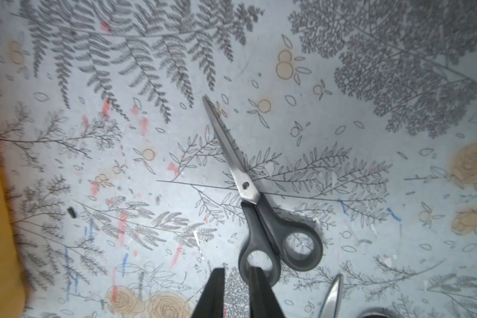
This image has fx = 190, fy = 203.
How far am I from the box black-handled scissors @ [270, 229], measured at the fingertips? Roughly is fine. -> 5 centimeters
